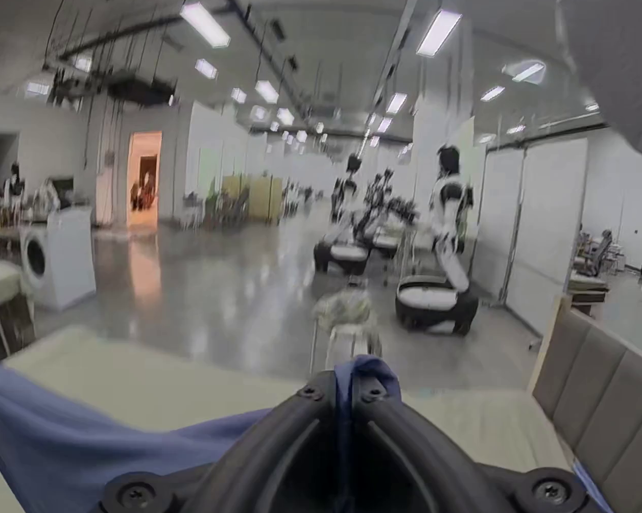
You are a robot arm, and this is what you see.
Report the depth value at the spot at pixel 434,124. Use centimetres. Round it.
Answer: 523 centimetres
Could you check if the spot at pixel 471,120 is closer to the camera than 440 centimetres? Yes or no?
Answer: yes
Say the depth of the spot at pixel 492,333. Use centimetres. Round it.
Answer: 228 centimetres
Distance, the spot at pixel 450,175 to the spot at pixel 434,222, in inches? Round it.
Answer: 18 inches
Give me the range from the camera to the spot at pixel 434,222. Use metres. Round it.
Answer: 2.16 metres
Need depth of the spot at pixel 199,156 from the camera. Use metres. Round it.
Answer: 6.96 metres
